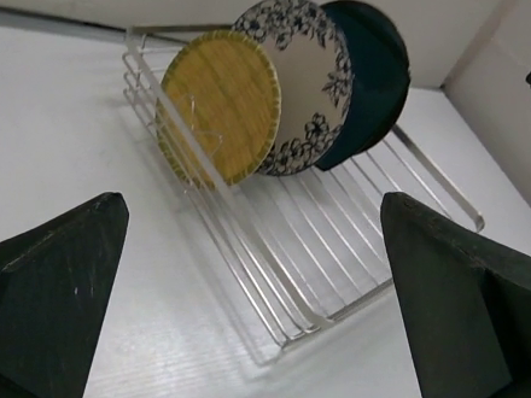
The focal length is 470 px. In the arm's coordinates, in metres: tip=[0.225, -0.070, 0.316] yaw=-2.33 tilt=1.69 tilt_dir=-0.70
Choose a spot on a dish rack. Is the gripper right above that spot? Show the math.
Dish rack: pixel (297, 238)
Spot straight below the gripper: below the picture
Offset right in the picture ≈ 0.179 m
Offset up in the picture ≈ 0.251 m
Picture right, in the arm's axes = (cos(yaw), sin(yaw)) = (cos(-2.33), sin(-2.33)) = (-0.688, -0.725)
Picture up, in the arm's axes = (-sin(yaw), cos(yaw)) = (0.725, -0.688)
Move = offset right * picture right + offset up * picture up = 0.179 * (-0.688, -0.725) + 0.251 * (0.725, -0.688) = (0.059, -0.302) m
Target = tip + move = (0.225, -0.070) + (0.059, -0.302) = (0.284, -0.372) m
Distance to move = sqrt(0.059^2 + (-0.302)^2) = 0.308 m
Lined up (within 0.02 m)? 0.308 >= 0.02, so no
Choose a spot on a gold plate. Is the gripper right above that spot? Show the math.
Gold plate: pixel (220, 82)
Spot straight below the gripper: below the picture
Offset right in the picture ≈ 0.030 m
Offset up in the picture ≈ 0.340 m
Picture right, in the arm's axes = (cos(yaw), sin(yaw)) = (cos(-2.33), sin(-2.33)) = (-0.688, -0.725)
Picture up, in the arm's axes = (-sin(yaw), cos(yaw)) = (0.725, -0.688)
Move = offset right * picture right + offset up * picture up = 0.030 * (-0.688, -0.725) + 0.340 * (0.725, -0.688) = (0.226, -0.256) m
Target = tip + move = (0.225, -0.070) + (0.226, -0.256) = (0.451, -0.326) m
Distance to move = sqrt(0.226^2 + (-0.256)^2) = 0.341 m
Lined up (within 0.02 m)? 0.341 >= 0.02, so no
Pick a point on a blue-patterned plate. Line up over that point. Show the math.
Blue-patterned plate: pixel (305, 46)
Spot straight below the gripper: below the picture
Offset right in the picture ≈ 0.113 m
Offset up in the picture ≈ 0.385 m
Picture right, in the arm's axes = (cos(yaw), sin(yaw)) = (cos(-2.33), sin(-2.33)) = (-0.688, -0.725)
Picture up, in the arm's axes = (-sin(yaw), cos(yaw)) = (0.725, -0.688)
Move = offset right * picture right + offset up * picture up = 0.113 * (-0.688, -0.725) + 0.385 * (0.725, -0.688) = (0.201, -0.347) m
Target = tip + move = (0.225, -0.070) + (0.201, -0.347) = (0.426, -0.417) m
Distance to move = sqrt(0.201^2 + (-0.347)^2) = 0.401 m
Already lined up (within 0.02 m)? 0.401 >= 0.02, so no
